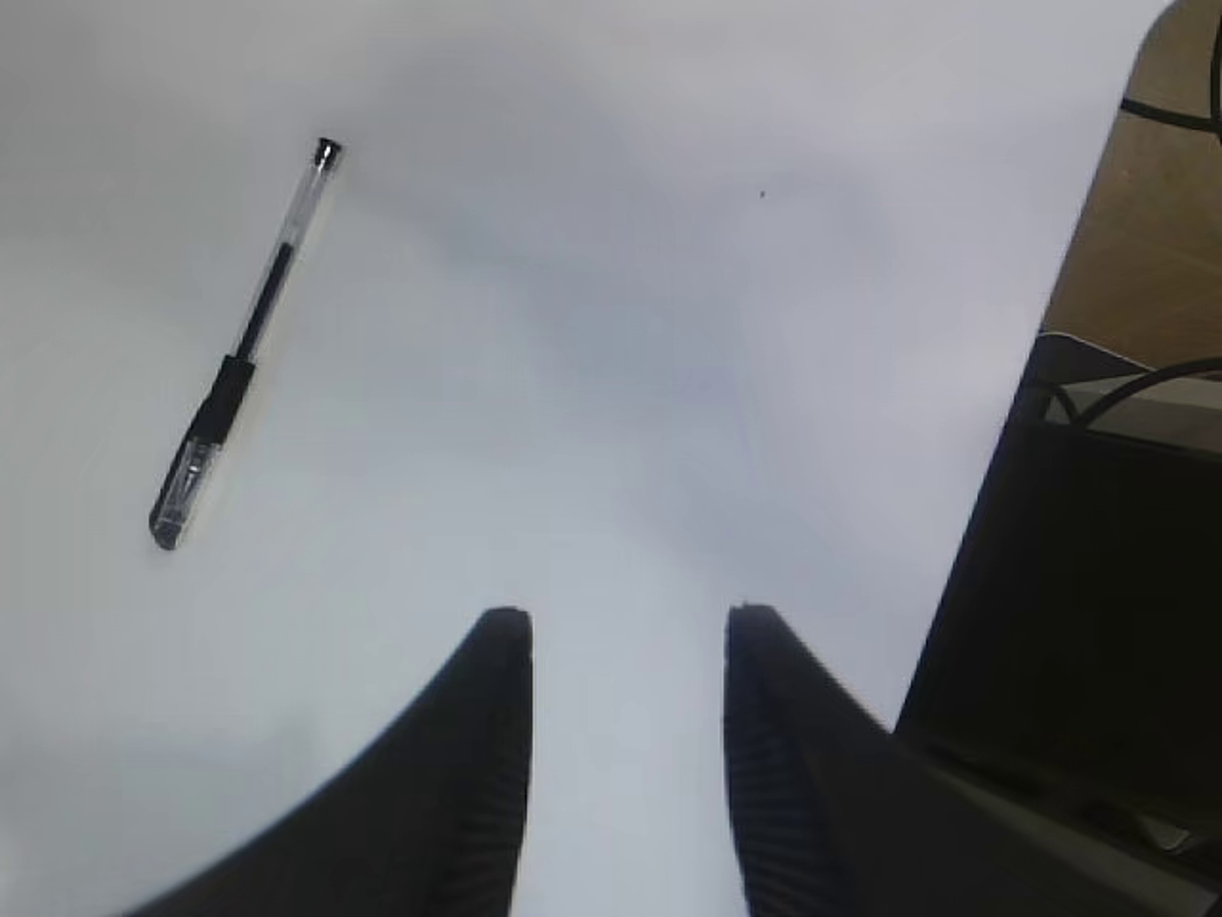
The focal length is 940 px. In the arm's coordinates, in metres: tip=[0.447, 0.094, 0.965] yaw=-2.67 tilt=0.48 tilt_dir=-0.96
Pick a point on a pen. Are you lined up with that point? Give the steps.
Pen: at (205, 434)
Where the gripper would land: (661, 585)
Offset right in the image ≈ -0.154 m
Offset up in the image ≈ 0.050 m
Image right, in the arm's axes = (cos(yaw), sin(yaw)) = (cos(-2.67), sin(-2.67)) = (-0.891, -0.454)
Image up, in the arm's axes = (-sin(yaw), cos(yaw)) = (0.454, -0.891)
Move = offset right * image right + offset up * image up = -0.154 * (-0.891, -0.454) + 0.050 * (0.454, -0.891) = (0.160, 0.025) m
Goal = tip + move = (0.447, 0.094) + (0.160, 0.025) = (0.607, 0.119) m
Distance to move = sqrt(0.160^2 + 0.025^2) = 0.162 m
Lined up (within 0.02 m)? 0.162 >= 0.02, so no
